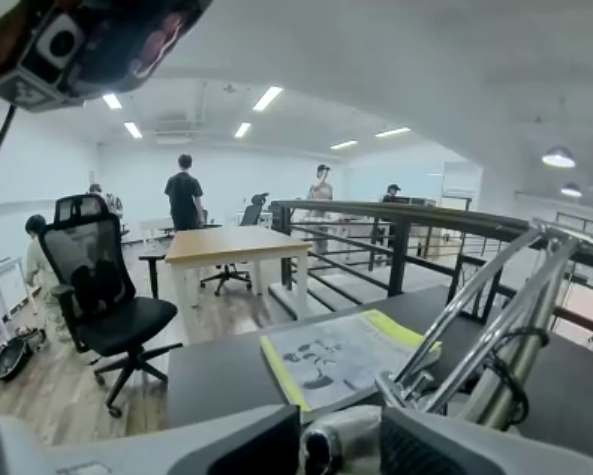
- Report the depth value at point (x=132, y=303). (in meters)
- 1.30 m or so.
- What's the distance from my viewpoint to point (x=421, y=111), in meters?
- Depth: 2.70 m.
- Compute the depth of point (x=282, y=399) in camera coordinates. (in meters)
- 0.24 m.
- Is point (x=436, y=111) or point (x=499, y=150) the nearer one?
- Point (x=436, y=111), it seems.
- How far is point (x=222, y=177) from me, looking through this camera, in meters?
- Roughly 6.04 m.
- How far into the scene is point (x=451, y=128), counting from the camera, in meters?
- Maybe 2.98 m.
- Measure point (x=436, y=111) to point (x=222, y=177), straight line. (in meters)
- Estimated: 5.01 m.
